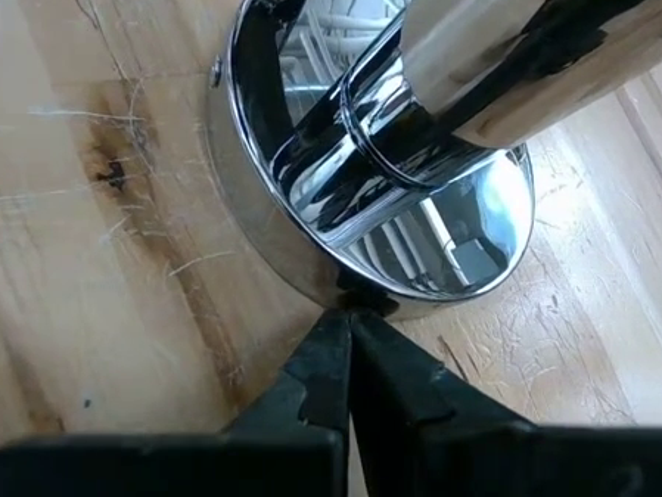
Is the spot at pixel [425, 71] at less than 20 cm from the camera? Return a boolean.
True
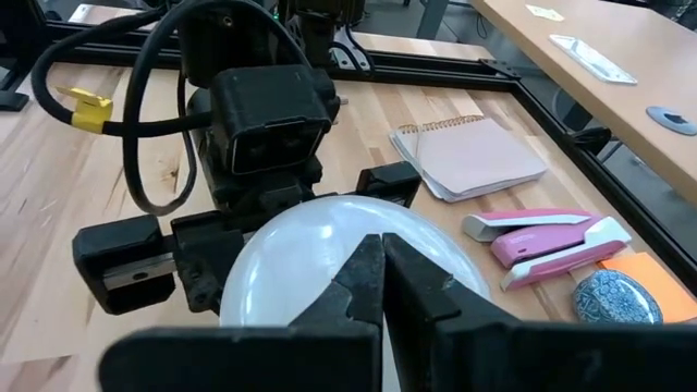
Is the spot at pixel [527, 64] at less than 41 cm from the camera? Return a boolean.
False
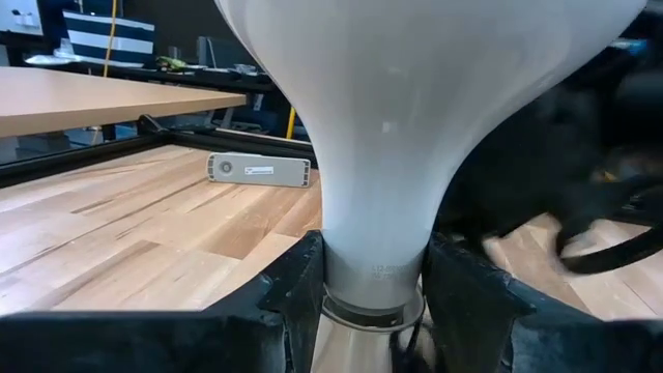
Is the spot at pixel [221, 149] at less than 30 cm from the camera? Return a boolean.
False
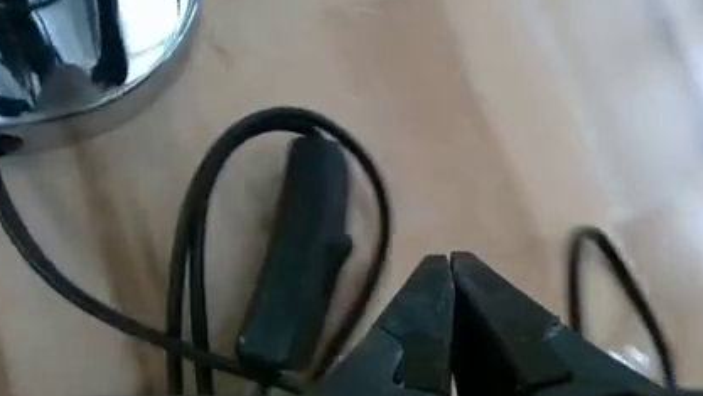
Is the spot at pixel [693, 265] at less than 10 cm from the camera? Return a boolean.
False
